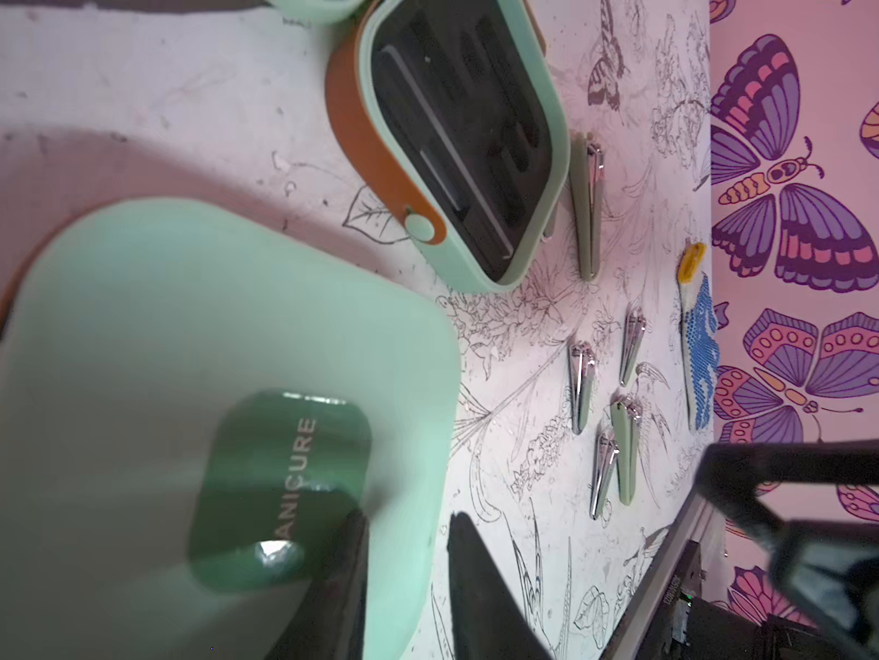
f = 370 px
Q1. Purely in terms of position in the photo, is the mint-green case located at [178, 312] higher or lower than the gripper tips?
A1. higher

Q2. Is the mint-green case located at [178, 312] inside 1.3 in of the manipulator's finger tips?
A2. no

